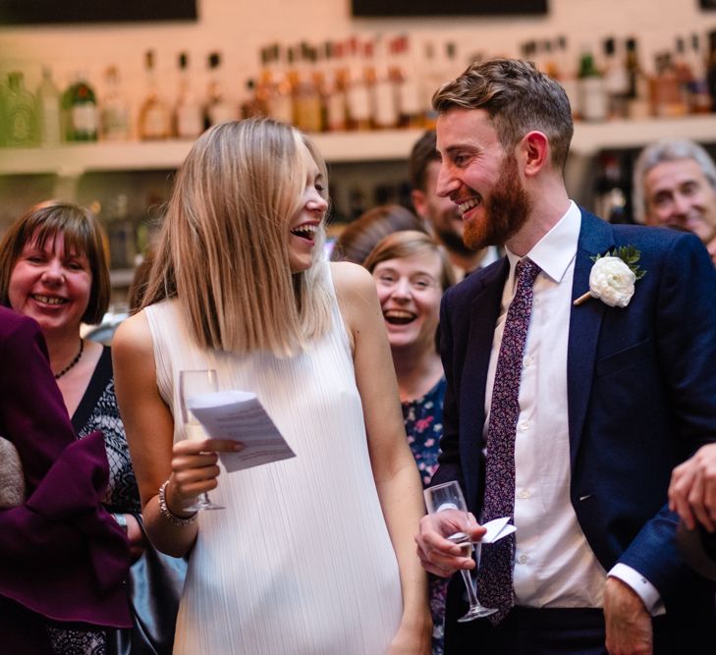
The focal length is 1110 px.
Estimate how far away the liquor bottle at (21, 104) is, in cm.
522.7
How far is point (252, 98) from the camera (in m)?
5.559
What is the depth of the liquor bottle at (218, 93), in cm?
548.4
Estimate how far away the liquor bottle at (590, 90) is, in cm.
566.4
